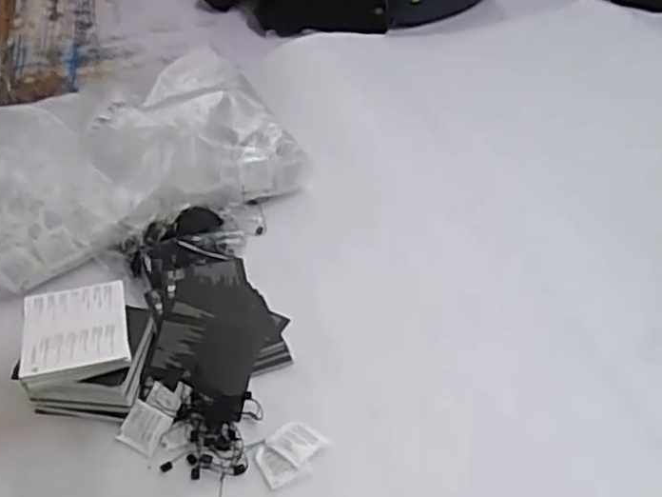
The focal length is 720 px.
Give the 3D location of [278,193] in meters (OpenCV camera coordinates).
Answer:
(-0.068, -0.070, 0.911)

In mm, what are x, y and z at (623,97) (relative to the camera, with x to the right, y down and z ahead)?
(471, -243, 1185)

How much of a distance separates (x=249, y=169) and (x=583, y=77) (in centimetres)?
64.7

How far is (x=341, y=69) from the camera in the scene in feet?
4.098

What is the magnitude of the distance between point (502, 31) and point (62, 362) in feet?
3.107

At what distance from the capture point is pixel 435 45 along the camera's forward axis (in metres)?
1.244

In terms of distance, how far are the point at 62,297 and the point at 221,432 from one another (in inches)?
7.91

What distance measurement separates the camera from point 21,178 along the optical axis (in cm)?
82.0

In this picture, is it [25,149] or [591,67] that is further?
[591,67]

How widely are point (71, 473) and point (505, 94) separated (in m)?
0.944

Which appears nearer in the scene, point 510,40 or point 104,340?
point 104,340

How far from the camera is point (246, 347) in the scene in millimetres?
699

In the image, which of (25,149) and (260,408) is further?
(25,149)

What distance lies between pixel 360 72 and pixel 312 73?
8.3cm

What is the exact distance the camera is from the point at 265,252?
0.923 meters

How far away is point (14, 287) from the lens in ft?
2.552

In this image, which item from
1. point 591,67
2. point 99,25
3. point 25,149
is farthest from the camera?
point 99,25

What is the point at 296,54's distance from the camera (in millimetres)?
1252

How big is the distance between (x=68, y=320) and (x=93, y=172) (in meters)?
0.207

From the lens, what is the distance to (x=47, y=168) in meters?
0.817

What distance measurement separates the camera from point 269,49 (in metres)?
1.259

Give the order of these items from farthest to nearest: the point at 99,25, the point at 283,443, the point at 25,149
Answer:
the point at 99,25, the point at 25,149, the point at 283,443

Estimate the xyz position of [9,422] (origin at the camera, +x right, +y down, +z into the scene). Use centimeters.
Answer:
(-30.8, 16.6, 66.9)
